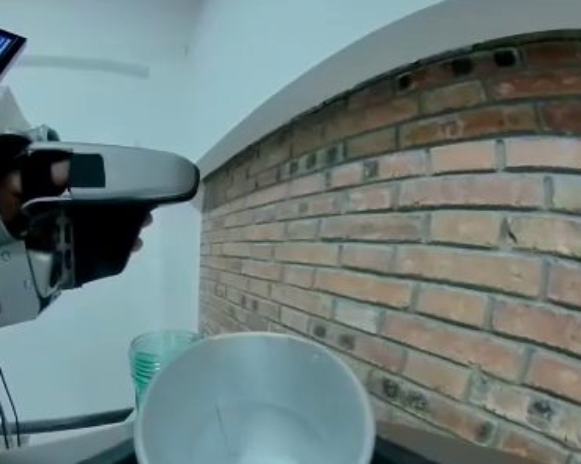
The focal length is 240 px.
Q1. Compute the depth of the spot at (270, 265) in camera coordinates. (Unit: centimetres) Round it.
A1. Depth: 71 centimetres.

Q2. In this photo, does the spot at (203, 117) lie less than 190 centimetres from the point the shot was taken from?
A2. Yes

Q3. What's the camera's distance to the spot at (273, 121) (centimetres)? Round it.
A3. It's about 64 centimetres away.

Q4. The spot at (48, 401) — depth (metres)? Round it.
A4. Roughly 0.67 metres.

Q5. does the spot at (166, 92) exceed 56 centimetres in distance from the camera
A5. Yes

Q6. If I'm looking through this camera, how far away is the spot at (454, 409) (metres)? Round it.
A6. Roughly 0.28 metres.

